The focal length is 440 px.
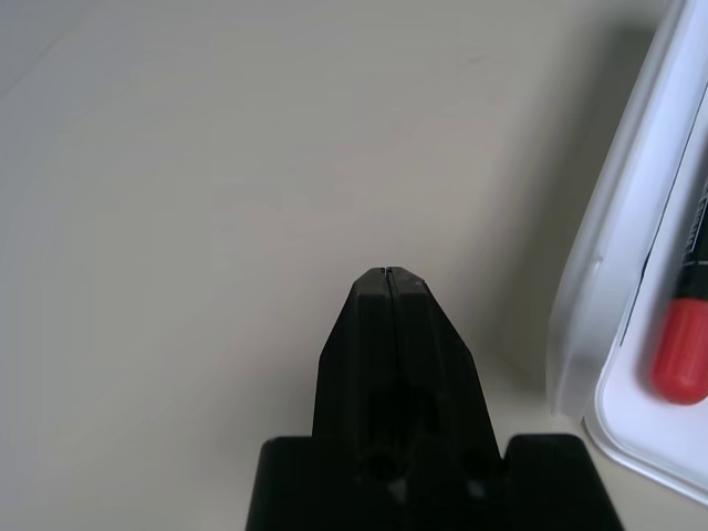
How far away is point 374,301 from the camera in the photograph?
96mm

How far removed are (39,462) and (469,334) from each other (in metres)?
0.189

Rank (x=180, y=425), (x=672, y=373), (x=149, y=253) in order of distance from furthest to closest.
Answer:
(x=149, y=253), (x=180, y=425), (x=672, y=373)

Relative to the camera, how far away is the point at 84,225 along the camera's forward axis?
237mm

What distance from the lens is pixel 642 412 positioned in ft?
0.469

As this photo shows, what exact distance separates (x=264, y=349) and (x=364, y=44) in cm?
17.8

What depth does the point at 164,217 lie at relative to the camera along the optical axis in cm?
22.6

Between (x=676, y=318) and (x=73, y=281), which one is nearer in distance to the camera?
(x=676, y=318)

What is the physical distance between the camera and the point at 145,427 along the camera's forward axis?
0.594 ft

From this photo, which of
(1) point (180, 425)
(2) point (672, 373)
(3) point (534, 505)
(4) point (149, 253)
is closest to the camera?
(3) point (534, 505)

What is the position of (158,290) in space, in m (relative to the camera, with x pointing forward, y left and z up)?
(0.208, 0.092, -0.012)

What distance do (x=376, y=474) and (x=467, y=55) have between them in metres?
0.227

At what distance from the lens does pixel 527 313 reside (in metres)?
0.167

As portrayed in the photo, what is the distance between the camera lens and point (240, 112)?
246mm

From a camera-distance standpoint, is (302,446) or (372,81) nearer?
(302,446)

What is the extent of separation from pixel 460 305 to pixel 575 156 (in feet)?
0.286

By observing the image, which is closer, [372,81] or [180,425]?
[180,425]

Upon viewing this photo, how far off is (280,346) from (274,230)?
5.7cm

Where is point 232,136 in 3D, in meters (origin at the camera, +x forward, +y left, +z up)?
(0.239, 0.065, 0.071)

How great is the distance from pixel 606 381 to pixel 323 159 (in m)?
0.155

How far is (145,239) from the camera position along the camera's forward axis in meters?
0.223

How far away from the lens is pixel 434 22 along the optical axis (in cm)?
24.4

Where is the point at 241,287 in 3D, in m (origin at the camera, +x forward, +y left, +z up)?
(0.199, 0.050, -0.010)
